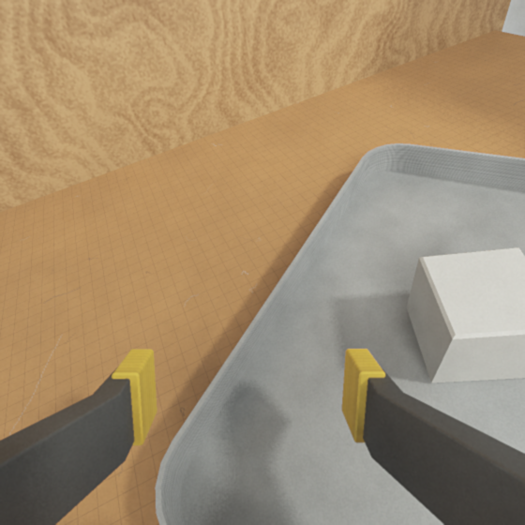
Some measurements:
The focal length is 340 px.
Centering the claw on the cube @ (471,315) means moving it 80mm right and 18mm up.
In the gripper's camera frame, the direction toward point (162,72) is up.
From the end effector fingertips to the tray @ (299,339) it is 62mm.
For the fingertips to be even with the cube @ (471,315), the arm must advance 11mm.
